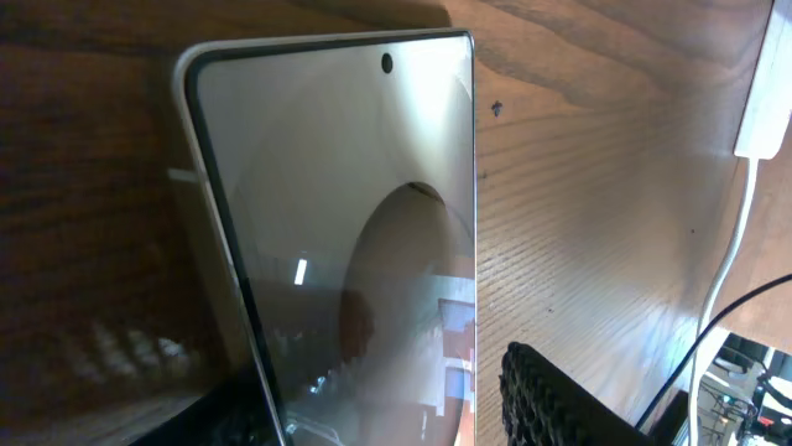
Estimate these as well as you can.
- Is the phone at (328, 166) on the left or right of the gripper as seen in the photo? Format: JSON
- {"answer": "left"}
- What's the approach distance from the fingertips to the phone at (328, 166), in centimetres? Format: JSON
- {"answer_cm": 1.2}
